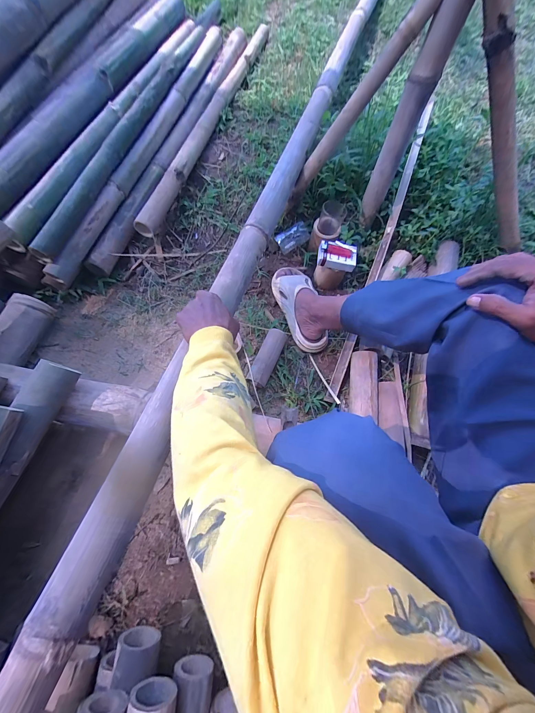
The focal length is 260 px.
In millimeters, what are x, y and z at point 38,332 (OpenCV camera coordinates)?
(-548, -57, 633)

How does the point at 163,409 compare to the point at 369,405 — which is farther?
the point at 369,405

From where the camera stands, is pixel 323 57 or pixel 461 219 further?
pixel 323 57

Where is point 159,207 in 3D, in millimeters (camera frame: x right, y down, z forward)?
(-308, -426, 756)

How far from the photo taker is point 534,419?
1.035 ft

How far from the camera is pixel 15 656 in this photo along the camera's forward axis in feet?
0.863

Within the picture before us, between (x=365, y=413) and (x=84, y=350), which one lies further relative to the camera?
(x=84, y=350)

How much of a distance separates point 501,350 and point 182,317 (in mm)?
429

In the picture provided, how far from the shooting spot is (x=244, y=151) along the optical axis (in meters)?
0.896

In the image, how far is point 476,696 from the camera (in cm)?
7.7

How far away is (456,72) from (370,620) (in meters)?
1.609

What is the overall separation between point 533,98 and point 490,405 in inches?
51.85

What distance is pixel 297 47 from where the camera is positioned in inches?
40.53

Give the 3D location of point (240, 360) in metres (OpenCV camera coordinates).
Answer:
(-0.069, 0.010, 0.683)

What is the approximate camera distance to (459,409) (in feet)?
1.206

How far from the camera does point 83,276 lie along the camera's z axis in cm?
73.8

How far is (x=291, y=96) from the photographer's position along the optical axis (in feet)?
3.093

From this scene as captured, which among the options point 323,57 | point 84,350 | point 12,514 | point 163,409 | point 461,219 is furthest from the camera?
point 323,57

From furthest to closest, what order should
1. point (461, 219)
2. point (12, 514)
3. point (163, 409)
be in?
point (461, 219) > point (12, 514) > point (163, 409)

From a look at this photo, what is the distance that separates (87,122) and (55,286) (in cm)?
49.5

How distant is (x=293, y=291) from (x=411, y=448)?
1.529ft

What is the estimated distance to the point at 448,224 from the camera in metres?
0.746

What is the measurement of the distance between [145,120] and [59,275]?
555 mm
